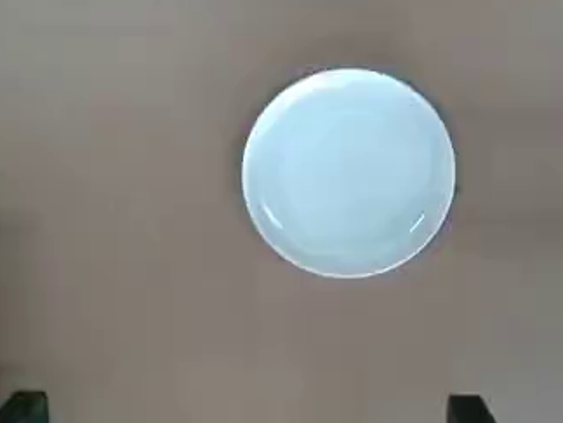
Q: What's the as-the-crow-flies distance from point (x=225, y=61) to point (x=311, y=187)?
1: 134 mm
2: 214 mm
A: 1
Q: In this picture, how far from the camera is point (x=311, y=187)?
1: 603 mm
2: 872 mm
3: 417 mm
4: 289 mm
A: 1
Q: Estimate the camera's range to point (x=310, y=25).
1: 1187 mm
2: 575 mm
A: 2
